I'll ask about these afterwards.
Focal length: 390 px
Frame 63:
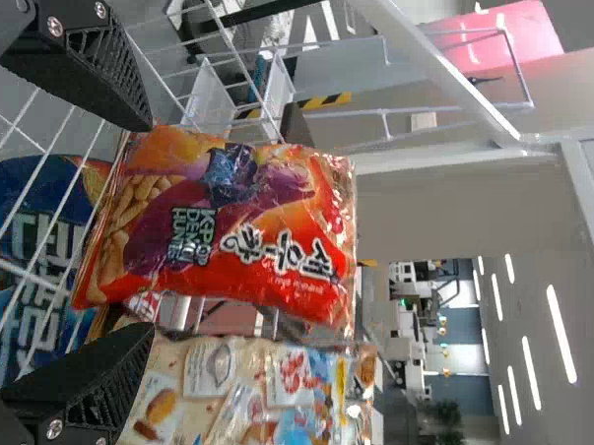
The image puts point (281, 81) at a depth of 199.8 centimetres.
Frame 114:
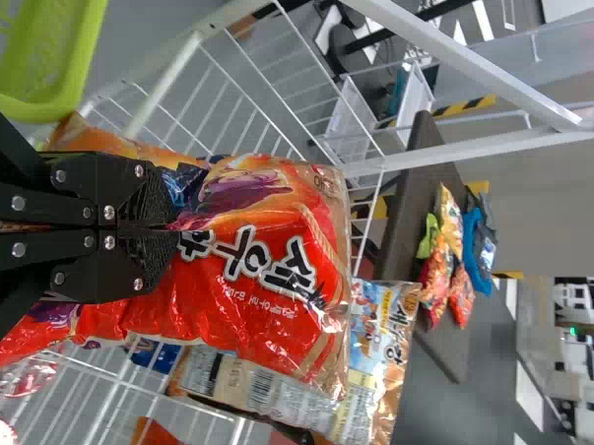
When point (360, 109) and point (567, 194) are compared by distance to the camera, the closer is point (567, 194).
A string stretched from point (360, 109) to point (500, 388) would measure 383.3 centimetres.
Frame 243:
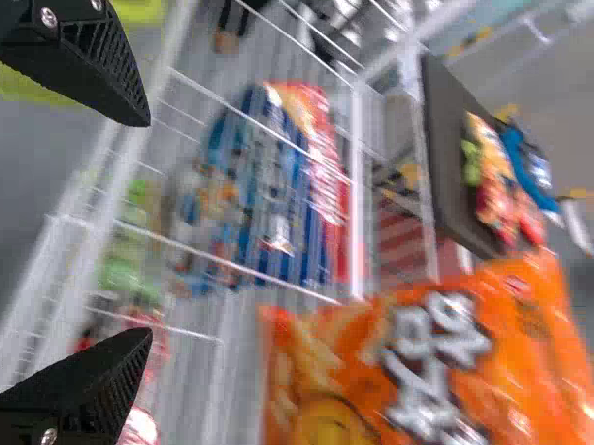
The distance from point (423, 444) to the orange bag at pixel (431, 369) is 4.2 centimetres.
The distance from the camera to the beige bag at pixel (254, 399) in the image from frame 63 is 22.8 centimetres.
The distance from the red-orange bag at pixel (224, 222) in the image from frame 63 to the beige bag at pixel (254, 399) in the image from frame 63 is 11.7 centimetres.
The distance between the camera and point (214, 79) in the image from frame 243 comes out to 168.1 centimetres.
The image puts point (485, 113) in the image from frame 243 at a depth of 150.1 centimetres.
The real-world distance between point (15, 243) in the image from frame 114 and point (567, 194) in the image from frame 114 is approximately 188.1 centimetres.
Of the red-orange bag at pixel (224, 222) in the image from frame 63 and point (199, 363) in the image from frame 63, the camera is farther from the red-orange bag at pixel (224, 222) in the image from frame 63.
